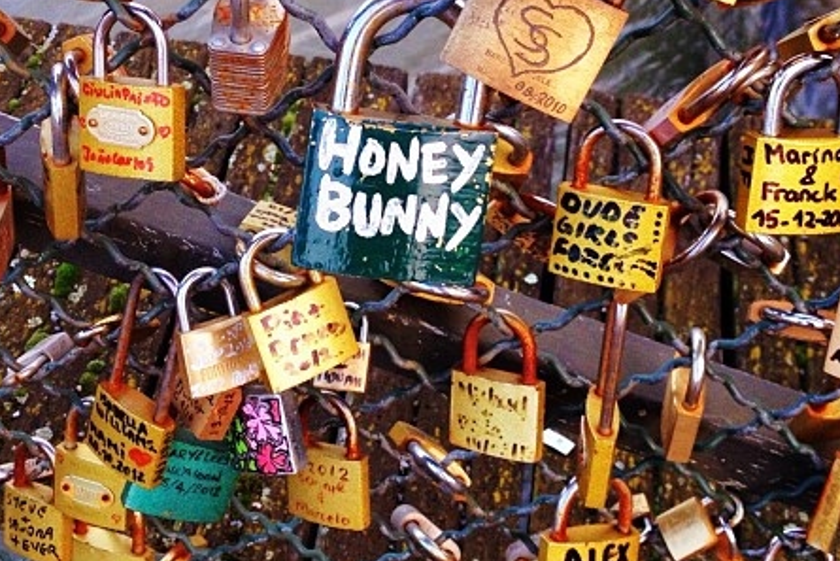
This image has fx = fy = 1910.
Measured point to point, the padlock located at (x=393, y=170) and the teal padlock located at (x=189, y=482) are 196 mm apart.
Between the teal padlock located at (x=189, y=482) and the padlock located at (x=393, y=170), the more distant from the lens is the teal padlock.
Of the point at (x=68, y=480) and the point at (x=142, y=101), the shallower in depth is the point at (x=142, y=101).
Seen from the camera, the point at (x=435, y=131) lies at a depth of 564 mm.
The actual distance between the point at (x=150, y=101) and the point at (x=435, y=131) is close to 95 mm.
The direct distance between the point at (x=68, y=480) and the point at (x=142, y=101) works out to 193 mm.
